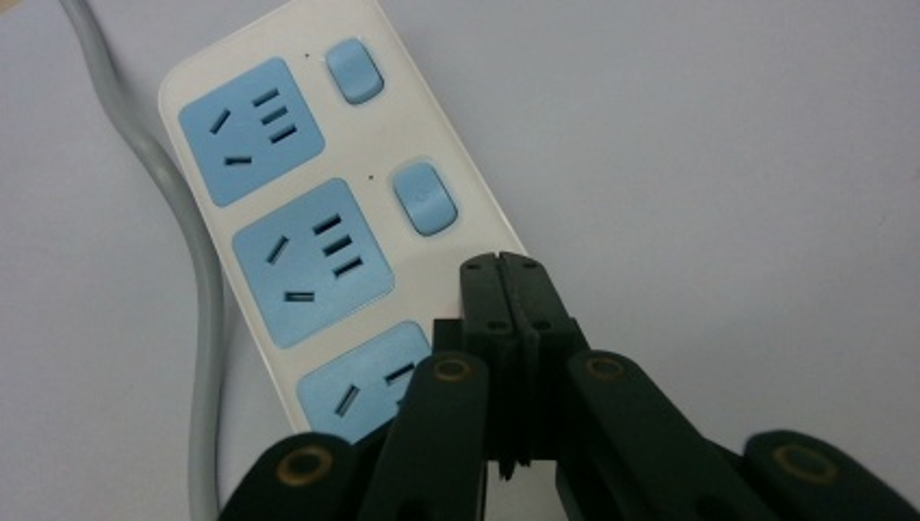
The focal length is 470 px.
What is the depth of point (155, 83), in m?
0.170
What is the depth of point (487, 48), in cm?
16.0
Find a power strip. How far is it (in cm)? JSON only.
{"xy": [350, 207], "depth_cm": 12.1}
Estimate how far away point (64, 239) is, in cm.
16.3
